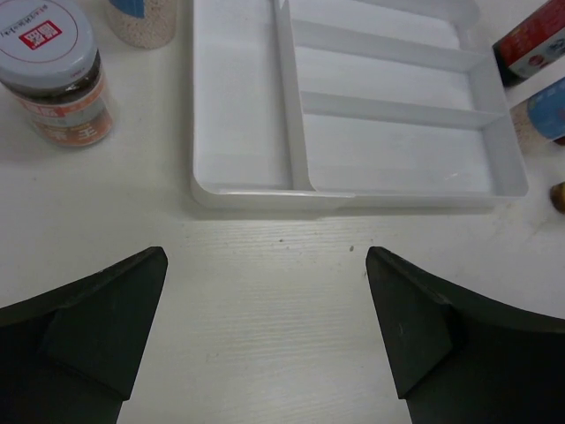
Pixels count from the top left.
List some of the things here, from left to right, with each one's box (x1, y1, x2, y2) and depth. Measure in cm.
1. spice bottle: [0, 0, 114, 147], 19.5 cm
2. spice bottle: [106, 0, 177, 49], 29.1 cm
3. white plastic tray: [192, 0, 528, 210], 30.7 cm
4. spice bottle: [493, 0, 565, 87], 39.4 cm
5. spice bottle: [511, 79, 565, 153], 38.8 cm
6. small brown object: [550, 183, 565, 215], 42.9 cm

